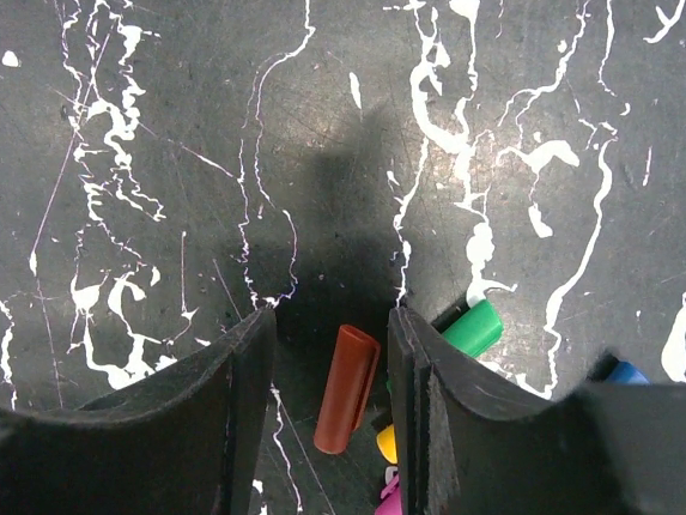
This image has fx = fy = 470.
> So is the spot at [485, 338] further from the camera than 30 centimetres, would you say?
no
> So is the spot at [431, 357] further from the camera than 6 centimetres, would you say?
yes
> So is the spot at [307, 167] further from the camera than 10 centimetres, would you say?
yes
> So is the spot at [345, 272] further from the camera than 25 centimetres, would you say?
no
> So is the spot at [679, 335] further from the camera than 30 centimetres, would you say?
no
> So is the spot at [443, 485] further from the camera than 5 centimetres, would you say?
yes
